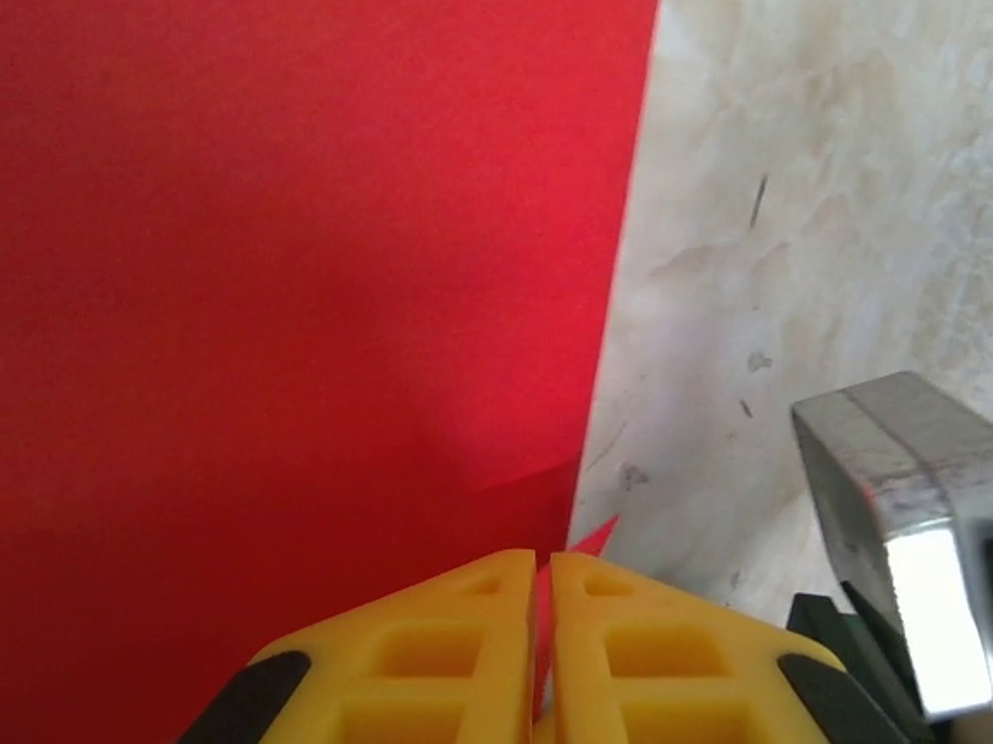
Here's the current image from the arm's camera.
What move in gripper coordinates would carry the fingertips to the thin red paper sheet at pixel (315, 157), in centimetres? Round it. It's 3 cm to the left, 6 cm up and 1 cm forward in the gripper's frame.
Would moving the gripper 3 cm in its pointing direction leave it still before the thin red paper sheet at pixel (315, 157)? nope
